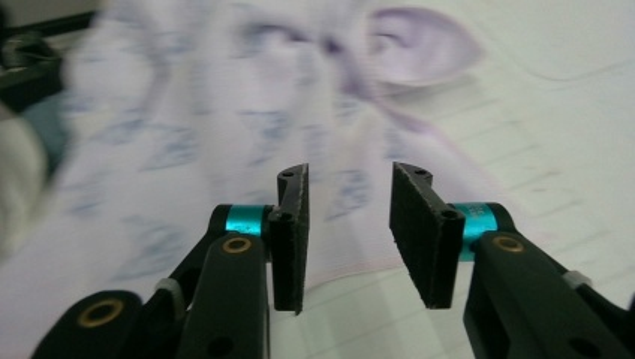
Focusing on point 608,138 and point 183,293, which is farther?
point 608,138

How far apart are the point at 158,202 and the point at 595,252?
0.23 meters

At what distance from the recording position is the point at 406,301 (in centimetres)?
15.6

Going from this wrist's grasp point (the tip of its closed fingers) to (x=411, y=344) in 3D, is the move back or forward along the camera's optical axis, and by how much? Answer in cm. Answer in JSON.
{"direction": "forward", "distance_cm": 3.4}

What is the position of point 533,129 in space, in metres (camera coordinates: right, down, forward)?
(0.133, -0.031, 0.198)

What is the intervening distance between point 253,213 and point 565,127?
208mm

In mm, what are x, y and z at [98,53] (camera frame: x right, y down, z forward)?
(-166, -96, 245)

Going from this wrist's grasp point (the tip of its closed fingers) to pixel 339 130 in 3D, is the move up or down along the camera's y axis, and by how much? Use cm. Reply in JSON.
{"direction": "up", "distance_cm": 3.7}

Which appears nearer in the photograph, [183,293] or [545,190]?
[183,293]

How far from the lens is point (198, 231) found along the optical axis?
177 mm

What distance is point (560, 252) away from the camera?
0.16 meters

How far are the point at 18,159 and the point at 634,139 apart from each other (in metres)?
0.47

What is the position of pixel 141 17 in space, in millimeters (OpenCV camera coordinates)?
(-143, -132, 264)

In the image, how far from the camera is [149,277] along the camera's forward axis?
0.17m

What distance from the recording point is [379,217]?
176 millimetres

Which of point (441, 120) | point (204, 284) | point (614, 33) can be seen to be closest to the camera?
point (204, 284)

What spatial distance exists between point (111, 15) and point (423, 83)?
0.836ft

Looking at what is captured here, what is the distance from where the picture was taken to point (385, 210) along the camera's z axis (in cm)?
17.8

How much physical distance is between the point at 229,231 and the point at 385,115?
6.00 inches

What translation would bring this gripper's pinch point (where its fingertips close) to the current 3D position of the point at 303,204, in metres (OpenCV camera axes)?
(-0.012, 0.000, -0.026)

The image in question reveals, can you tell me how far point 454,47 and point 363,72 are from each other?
71mm

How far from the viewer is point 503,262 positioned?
2.50 inches

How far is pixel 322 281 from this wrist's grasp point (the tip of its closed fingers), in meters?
0.07

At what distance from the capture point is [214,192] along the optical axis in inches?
7.36

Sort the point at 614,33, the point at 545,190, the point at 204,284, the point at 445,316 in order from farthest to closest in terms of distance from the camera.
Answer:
the point at 614,33
the point at 545,190
the point at 445,316
the point at 204,284

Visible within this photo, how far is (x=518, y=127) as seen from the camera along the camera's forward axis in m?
0.20

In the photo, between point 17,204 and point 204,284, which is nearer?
point 204,284
